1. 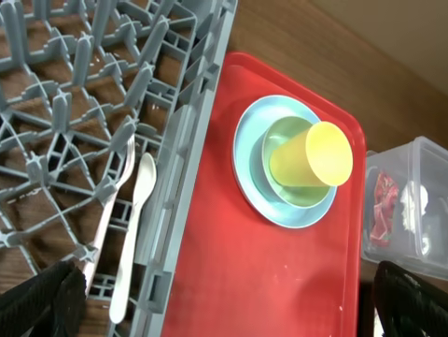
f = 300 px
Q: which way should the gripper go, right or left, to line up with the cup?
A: Right.
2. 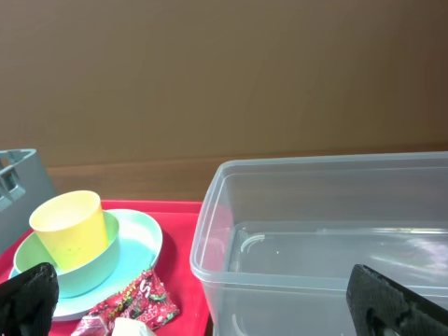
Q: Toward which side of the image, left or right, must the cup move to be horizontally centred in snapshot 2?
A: Right.
